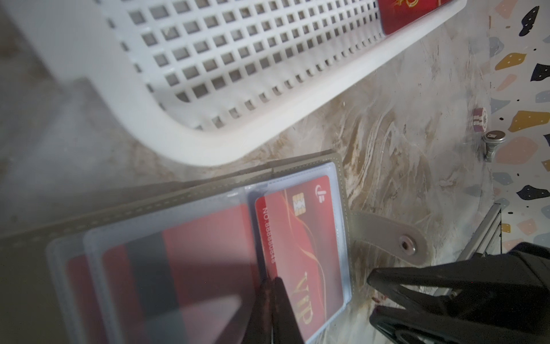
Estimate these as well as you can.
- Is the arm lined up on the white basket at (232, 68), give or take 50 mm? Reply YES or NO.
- NO.
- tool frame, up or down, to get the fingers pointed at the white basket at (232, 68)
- Up.
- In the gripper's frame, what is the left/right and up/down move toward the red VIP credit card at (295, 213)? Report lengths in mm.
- Right: 13 mm and up: 24 mm.
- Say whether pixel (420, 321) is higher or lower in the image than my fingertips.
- Lower.
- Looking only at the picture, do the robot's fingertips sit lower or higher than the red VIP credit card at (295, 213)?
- Lower.
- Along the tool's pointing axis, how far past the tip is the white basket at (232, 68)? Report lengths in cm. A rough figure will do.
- ~4 cm.
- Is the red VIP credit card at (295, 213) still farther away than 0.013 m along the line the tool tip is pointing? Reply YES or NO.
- YES.
